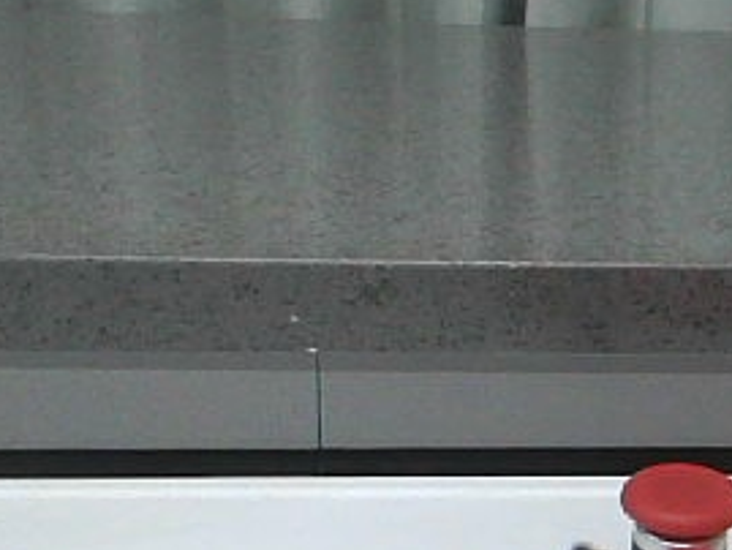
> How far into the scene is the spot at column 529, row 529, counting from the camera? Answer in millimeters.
524 mm.
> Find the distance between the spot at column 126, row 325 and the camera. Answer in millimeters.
Estimated at 555 mm.
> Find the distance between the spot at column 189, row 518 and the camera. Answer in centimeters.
Roughly 54.2 cm from the viewpoint.
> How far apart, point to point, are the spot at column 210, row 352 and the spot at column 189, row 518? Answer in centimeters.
Looks like 6.7 cm.
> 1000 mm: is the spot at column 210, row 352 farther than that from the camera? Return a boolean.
false
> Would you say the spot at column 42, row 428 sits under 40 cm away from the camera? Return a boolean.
false
